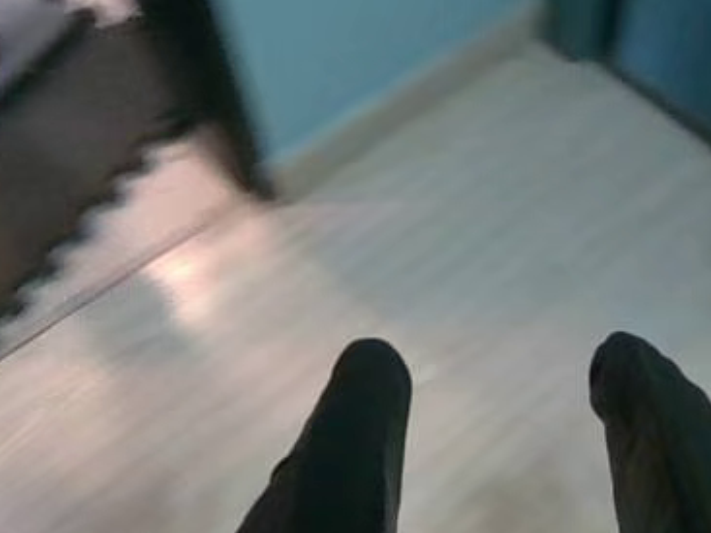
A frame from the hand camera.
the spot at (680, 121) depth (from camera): 90.8 centimeters
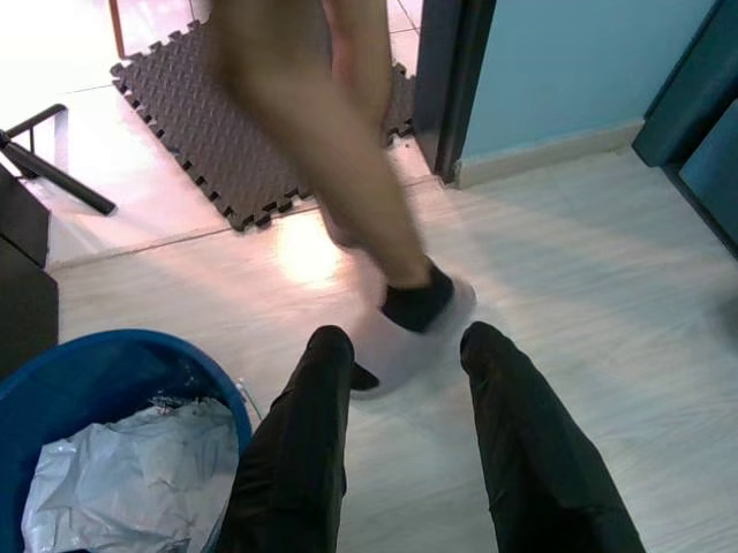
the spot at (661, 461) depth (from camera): 66.7 centimeters
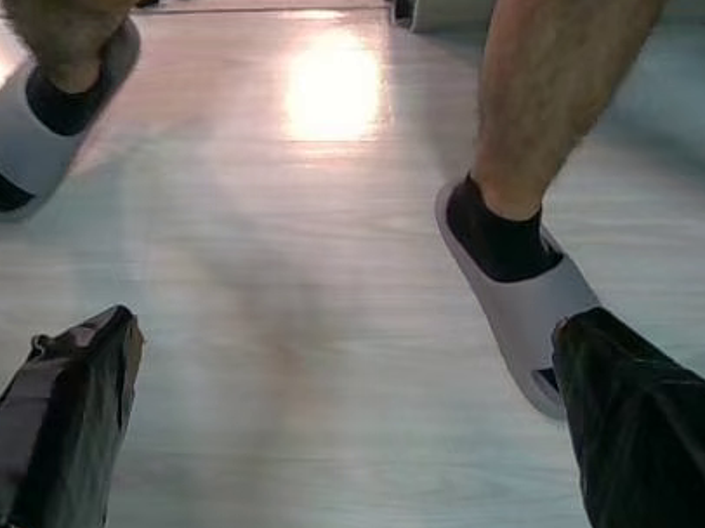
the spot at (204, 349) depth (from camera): 68.4 centimeters
